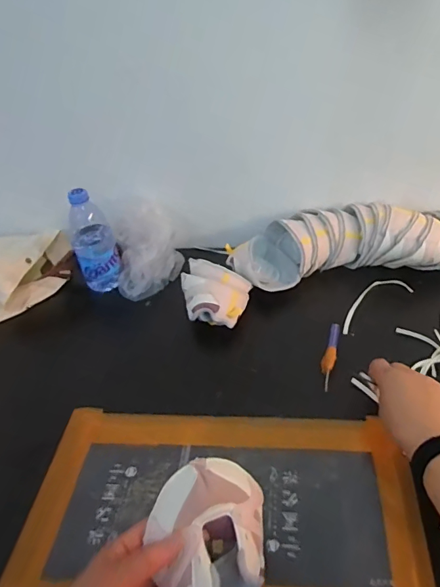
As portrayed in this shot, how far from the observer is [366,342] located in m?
0.659

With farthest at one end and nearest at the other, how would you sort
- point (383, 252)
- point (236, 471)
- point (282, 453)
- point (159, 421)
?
point (383, 252) → point (159, 421) → point (282, 453) → point (236, 471)

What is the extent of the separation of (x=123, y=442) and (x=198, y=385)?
0.162 m

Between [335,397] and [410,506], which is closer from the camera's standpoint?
[410,506]

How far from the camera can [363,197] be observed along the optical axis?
792 mm

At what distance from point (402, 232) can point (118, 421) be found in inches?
20.98

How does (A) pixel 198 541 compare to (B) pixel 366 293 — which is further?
(B) pixel 366 293

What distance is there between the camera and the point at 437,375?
595mm

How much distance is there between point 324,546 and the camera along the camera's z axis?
47.2cm

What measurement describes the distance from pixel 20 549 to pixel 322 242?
58.3 centimetres

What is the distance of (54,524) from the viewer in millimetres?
540

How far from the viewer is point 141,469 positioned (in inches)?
22.21

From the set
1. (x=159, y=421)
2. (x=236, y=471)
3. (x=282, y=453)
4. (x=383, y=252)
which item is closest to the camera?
(x=236, y=471)

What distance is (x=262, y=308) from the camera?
28.30 inches

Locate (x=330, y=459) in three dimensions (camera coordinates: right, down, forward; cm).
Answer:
(13.7, 19.9, 54.0)

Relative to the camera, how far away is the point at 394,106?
2.325ft

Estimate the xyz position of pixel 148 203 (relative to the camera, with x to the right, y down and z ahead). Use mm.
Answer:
(-130, -169, 790)

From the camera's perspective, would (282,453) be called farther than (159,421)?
No

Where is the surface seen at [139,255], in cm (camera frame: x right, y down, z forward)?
(-14.3, -7.3, 79.6)

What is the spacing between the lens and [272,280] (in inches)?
30.64

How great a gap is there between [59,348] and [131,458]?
312 millimetres

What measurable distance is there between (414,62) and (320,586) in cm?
74.6

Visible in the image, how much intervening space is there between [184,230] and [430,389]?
0.505m
